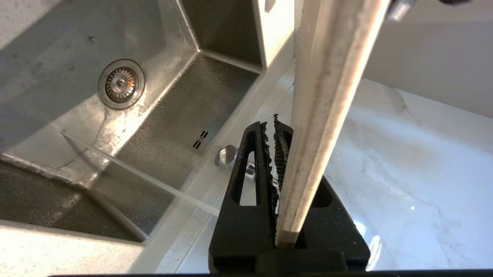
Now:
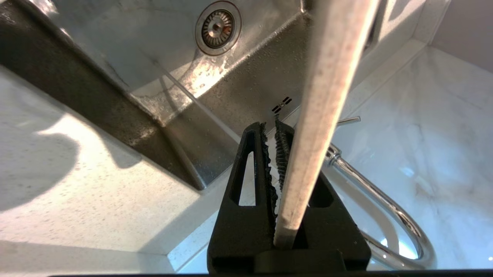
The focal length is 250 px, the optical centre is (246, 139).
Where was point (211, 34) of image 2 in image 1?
[116, 90]
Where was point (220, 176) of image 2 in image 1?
[159, 222]
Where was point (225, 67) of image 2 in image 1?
[139, 116]
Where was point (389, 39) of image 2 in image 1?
[275, 64]
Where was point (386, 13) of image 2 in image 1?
[265, 46]
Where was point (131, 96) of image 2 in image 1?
[39, 170]
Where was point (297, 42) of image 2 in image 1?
[201, 79]
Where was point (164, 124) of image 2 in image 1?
[87, 187]
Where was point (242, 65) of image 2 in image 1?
[155, 110]
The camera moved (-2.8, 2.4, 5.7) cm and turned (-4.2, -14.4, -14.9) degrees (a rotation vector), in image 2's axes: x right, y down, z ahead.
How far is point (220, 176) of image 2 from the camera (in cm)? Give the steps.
In image 1: (159, 222)
Lens distortion: small
With the camera's turn undone = (159, 222) rotated by (4.2, 14.4, 14.9) degrees = (211, 183)
Disparity in x = 211 - 220 = -9 px, too small to triangulate
Depth by eye ≈ 51.6 cm
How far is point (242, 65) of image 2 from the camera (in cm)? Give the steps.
In image 1: (155, 110)
Lens distortion: small
With the camera's turn undone = (155, 110) rotated by (4.2, 14.4, 14.9) degrees = (232, 80)
Disparity in y = 80 - 65 = 15 px
Pixels from centre = 80 - 139 = -59 px
Depth = (focal length · move down - pixels from centre · move ahead) / disparity = (250 · 2.4 - (-59) · 5.7) / 15 = (600 - (-336.3)) / 15 = 936.3 / 15 = 62.4 cm
